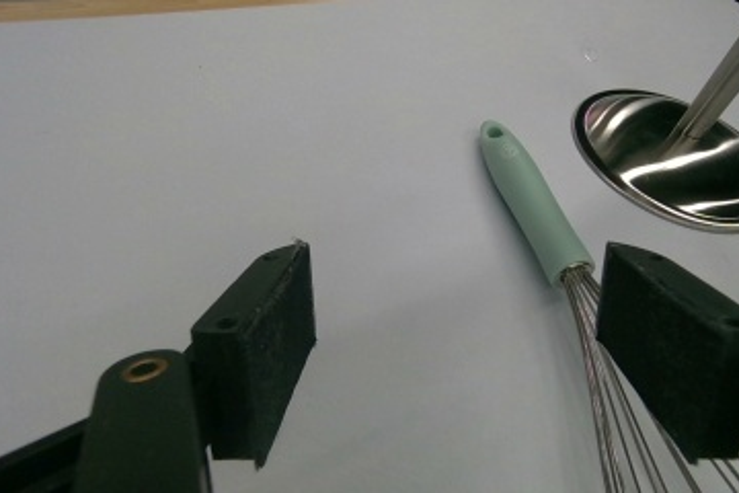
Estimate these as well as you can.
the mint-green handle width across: 21 mm
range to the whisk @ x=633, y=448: 180 mm
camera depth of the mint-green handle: 209 mm
